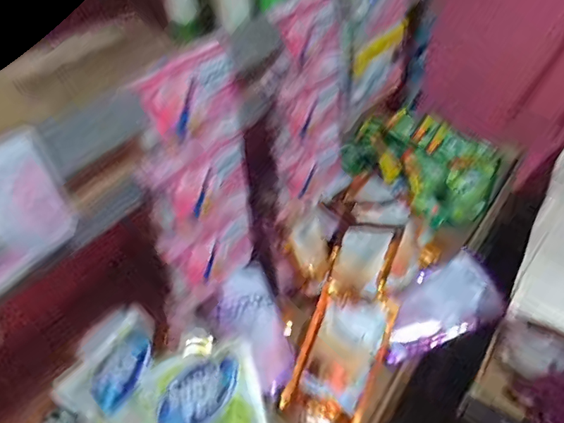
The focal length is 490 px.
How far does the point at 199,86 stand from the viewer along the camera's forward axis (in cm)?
39.7

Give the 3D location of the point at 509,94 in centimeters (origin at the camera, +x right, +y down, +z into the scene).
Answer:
(56.8, -29.2, 123.2)

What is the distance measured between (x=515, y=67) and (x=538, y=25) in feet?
0.633

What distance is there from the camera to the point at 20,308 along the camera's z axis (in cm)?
73.0

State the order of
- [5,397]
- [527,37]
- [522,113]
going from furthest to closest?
[522,113] > [527,37] > [5,397]

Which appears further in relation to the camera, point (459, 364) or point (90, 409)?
point (459, 364)

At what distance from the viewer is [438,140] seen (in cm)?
94.0

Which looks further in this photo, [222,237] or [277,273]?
[277,273]

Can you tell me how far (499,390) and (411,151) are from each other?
1.533 feet

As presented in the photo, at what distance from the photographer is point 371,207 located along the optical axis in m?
0.884

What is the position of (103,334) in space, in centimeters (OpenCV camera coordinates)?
(-25.9, 17.9, 71.7)

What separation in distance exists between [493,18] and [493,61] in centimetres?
16.1

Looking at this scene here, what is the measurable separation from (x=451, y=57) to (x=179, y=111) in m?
1.051

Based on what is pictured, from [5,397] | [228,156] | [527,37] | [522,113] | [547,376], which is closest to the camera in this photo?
[228,156]

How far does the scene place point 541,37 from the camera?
38.34 inches

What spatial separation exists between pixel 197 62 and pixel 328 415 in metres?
0.452

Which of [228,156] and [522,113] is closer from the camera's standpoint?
[228,156]

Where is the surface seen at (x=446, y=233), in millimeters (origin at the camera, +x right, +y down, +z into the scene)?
(290, 39, 868)

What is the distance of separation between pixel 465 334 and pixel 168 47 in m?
0.557

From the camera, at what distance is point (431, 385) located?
29.60 inches

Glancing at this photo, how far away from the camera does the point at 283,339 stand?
711 mm

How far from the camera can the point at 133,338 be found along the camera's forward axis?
0.706 metres

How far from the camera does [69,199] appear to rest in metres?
0.337
